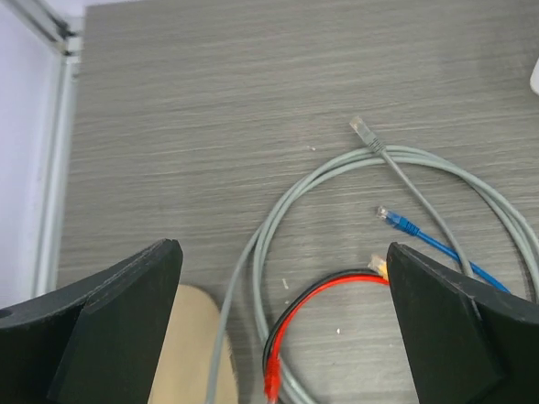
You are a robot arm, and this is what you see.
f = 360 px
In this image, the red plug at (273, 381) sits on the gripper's left.
